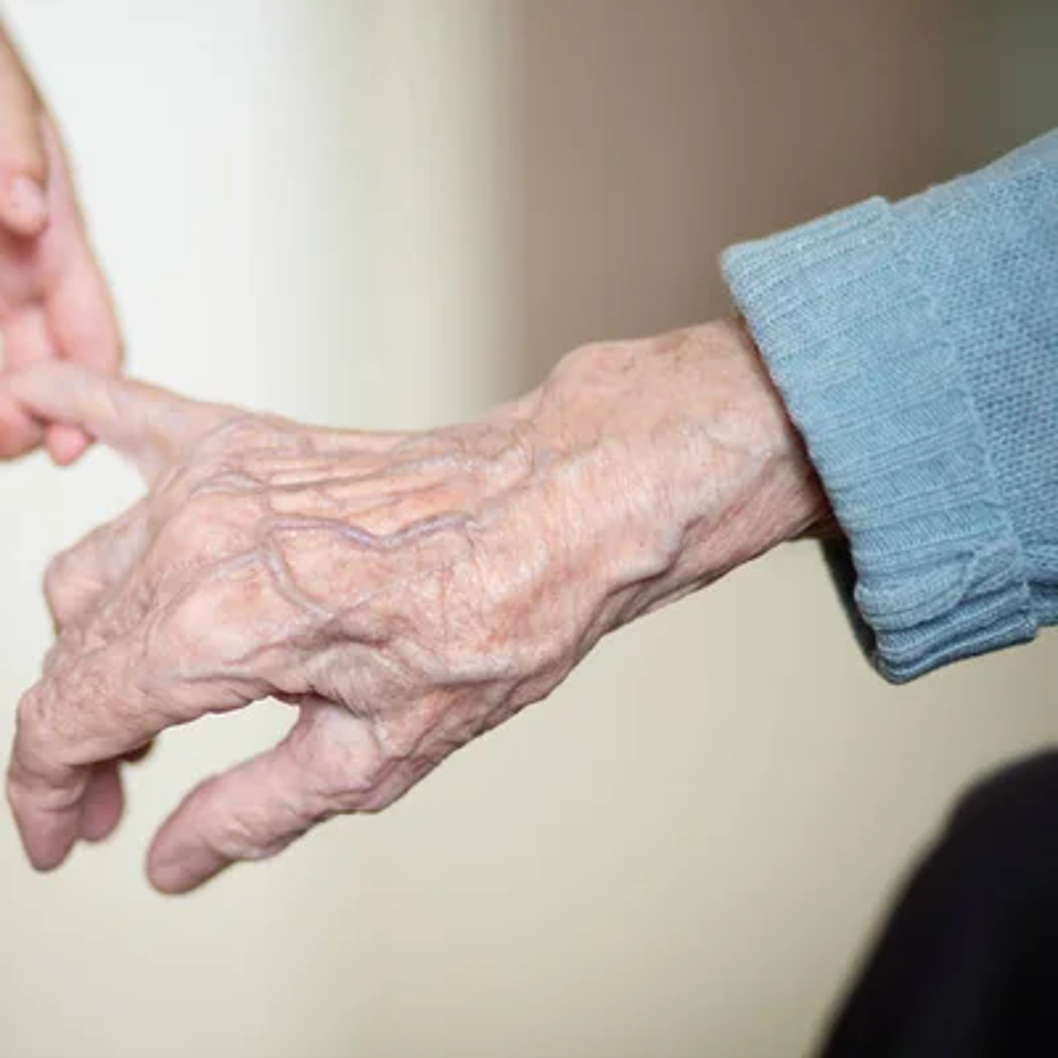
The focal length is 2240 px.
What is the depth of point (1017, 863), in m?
0.343
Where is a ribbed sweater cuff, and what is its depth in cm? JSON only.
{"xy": [887, 437], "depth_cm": 46.9}
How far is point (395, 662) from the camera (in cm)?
48.4
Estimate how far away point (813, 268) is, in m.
0.477
